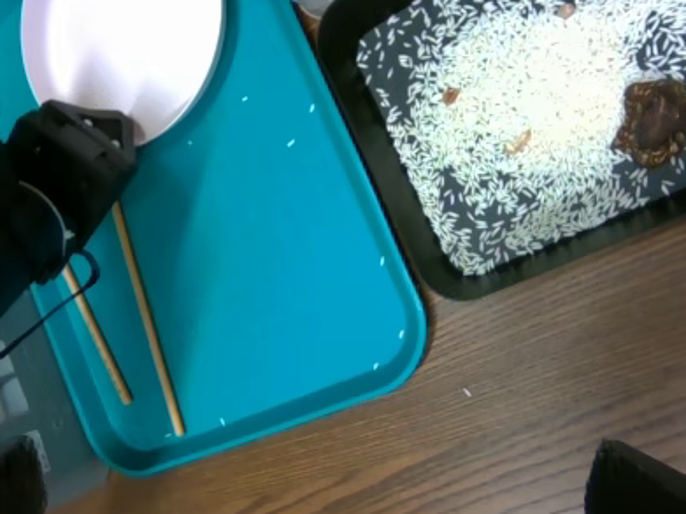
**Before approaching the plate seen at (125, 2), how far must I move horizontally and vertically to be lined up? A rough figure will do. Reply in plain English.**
Aiming the tool tip at the plate seen at (125, 2) without moving forward requires 142mm left and 71mm up.

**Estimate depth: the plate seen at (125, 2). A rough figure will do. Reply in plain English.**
The range from the camera to the plate seen at (125, 2) is 423mm.

